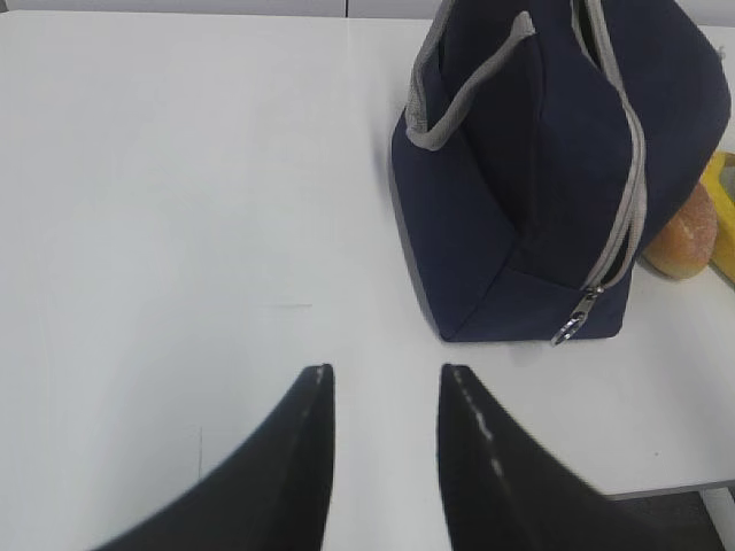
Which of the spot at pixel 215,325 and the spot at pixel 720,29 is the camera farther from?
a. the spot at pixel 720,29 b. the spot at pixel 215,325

a

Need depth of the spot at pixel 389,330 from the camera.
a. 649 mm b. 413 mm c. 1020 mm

b

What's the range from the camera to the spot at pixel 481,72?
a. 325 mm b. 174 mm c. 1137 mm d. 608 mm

a

